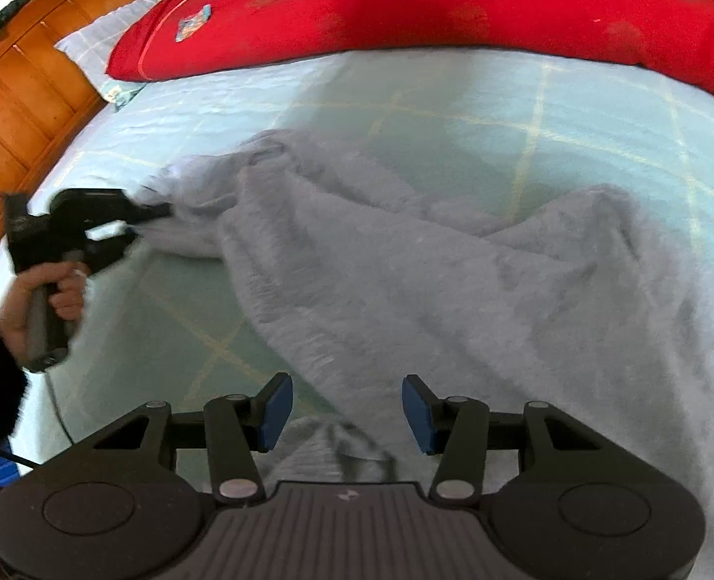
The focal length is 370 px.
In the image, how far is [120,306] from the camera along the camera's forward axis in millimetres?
342

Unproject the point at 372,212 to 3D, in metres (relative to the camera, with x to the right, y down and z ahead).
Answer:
(0.011, -0.056, 0.259)

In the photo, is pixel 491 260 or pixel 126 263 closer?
pixel 491 260

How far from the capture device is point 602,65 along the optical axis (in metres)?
0.301

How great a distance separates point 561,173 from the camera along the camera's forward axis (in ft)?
0.825

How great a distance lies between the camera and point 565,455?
0.065 meters

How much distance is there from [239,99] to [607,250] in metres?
0.537

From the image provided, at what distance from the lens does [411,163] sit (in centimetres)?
30.3

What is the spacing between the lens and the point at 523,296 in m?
0.203

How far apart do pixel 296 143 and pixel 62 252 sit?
25.5 centimetres

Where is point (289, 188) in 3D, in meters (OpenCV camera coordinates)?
(-0.057, -0.085, 0.296)

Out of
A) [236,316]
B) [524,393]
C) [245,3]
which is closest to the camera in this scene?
[524,393]

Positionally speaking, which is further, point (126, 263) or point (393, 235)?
point (126, 263)

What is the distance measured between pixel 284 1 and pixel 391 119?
15.23 inches

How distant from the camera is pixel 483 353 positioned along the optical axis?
183mm

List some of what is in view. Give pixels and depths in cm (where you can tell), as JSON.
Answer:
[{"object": "long red pillow", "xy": [410, 14], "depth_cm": 37.5}, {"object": "pale green bed sheet", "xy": [459, 102], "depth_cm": 32.7}, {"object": "grey fleecy garment", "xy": [435, 275], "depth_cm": 21.9}, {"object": "wooden headboard", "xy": [26, 92]}]

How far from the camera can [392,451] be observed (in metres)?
0.167

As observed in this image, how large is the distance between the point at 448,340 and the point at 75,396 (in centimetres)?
39.5
